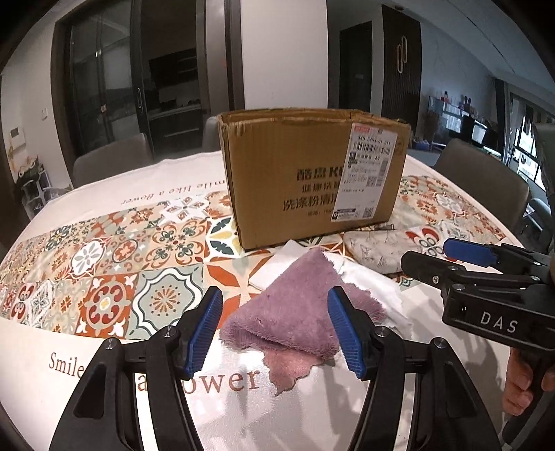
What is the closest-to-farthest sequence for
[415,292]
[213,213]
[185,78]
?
[415,292], [213,213], [185,78]

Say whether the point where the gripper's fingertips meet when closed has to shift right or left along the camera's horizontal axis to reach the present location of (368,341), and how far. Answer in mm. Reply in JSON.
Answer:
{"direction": "right", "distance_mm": 38}

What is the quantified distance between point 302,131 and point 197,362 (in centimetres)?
19.6

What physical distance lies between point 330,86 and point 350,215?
3.685 m

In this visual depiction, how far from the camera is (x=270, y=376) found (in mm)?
145

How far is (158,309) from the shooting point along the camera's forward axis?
19.5 centimetres

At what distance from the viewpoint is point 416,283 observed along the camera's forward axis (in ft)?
0.684

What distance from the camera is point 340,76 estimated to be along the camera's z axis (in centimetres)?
267.9

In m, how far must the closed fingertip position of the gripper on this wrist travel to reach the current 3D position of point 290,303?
0.051

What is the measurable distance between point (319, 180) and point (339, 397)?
21.0cm

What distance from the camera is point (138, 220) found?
33.2 centimetres

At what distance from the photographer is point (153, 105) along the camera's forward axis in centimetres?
259.2

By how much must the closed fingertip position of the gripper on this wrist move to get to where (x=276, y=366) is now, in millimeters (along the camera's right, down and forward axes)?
(2, 72, 20)

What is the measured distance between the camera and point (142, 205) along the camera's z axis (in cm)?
37.3

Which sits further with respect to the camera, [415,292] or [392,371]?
[415,292]

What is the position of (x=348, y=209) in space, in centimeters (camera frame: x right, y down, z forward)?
(9.4, -3.3, 26.0)

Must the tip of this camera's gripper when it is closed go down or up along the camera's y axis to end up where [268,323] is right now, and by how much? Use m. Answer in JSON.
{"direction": "down", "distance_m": 0.033}

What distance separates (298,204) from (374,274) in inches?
4.44

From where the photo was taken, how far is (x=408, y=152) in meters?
1.977

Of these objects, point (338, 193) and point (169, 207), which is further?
point (169, 207)

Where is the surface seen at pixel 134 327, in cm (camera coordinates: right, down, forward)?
(-14.8, 9.6, 17.5)

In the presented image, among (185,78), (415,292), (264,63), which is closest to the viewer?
(415,292)

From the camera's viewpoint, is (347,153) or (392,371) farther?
(347,153)

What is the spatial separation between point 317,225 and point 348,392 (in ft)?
0.629

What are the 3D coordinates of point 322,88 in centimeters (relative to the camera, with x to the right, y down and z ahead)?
(33.1, -102.3, 120.0)

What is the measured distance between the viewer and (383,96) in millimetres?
1910

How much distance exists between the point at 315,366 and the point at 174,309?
0.488 feet
